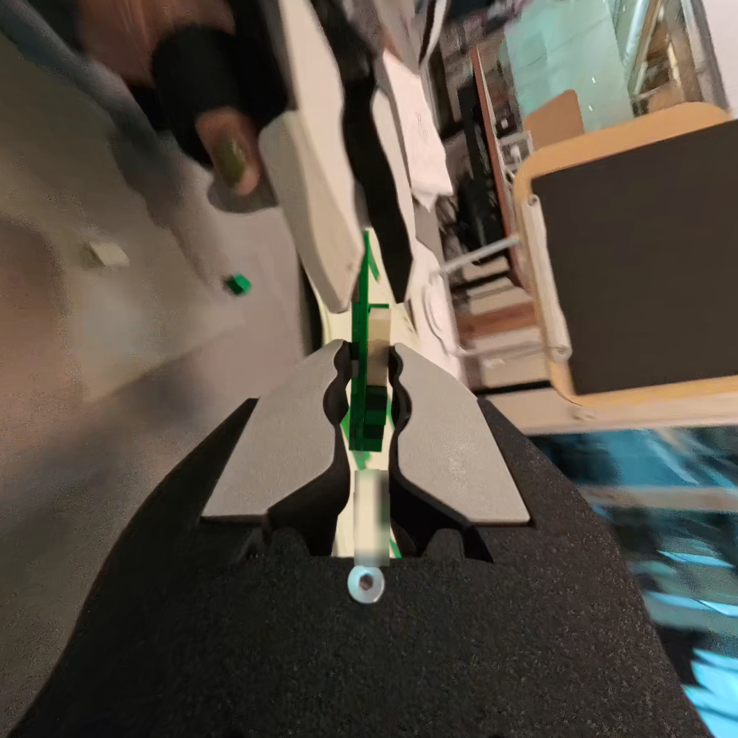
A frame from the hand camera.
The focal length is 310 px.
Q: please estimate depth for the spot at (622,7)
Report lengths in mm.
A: 3248 mm
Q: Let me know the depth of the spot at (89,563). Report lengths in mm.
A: 117 mm
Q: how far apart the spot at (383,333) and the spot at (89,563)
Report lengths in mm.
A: 143 mm
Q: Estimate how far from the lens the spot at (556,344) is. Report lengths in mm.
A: 378 mm
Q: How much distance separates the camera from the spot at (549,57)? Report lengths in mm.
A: 3540 mm
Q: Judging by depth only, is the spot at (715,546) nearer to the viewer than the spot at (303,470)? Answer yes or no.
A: no
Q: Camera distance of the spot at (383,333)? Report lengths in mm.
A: 130 mm
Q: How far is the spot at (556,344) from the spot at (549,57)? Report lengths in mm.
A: 5084 mm
